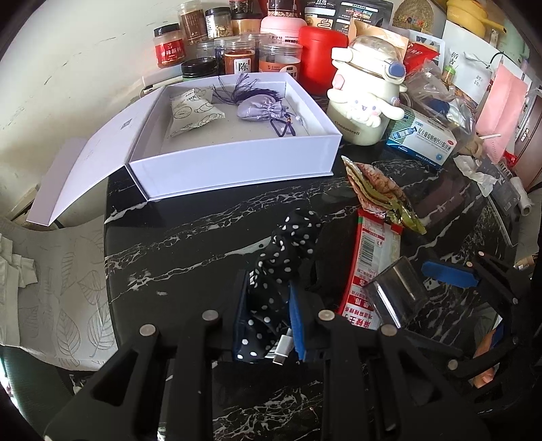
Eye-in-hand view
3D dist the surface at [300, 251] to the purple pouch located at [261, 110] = 24.5 cm.
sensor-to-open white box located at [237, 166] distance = 20.9 cm.
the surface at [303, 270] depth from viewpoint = 11.9 cm.
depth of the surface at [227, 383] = 12.5 cm.
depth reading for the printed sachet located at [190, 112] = 26.4 cm.
